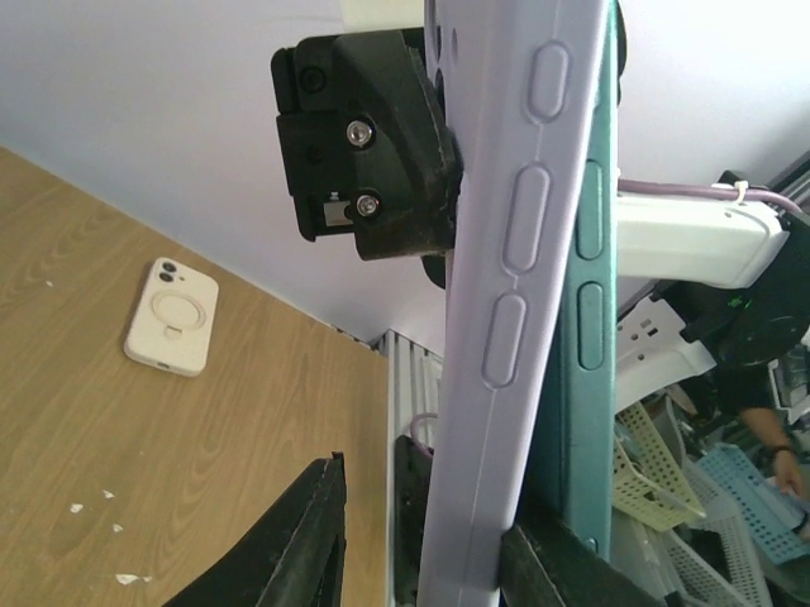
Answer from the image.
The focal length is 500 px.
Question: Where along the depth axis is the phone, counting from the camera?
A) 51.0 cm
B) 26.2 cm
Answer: A

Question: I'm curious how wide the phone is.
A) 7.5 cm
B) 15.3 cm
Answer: A

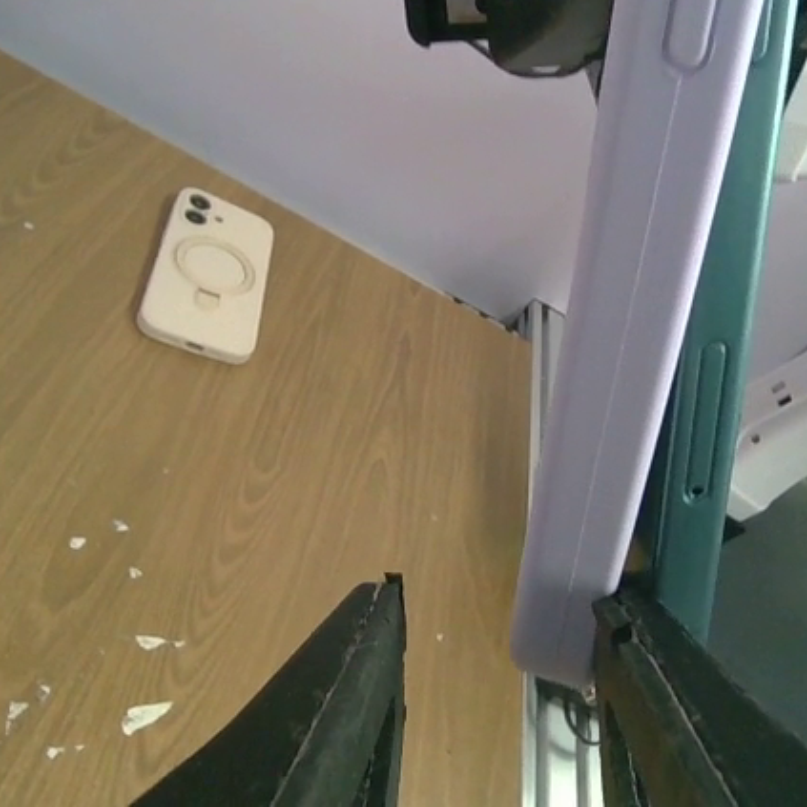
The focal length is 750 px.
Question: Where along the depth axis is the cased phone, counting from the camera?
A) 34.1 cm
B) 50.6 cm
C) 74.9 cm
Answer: B

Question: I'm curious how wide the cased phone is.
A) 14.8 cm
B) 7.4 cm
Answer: B

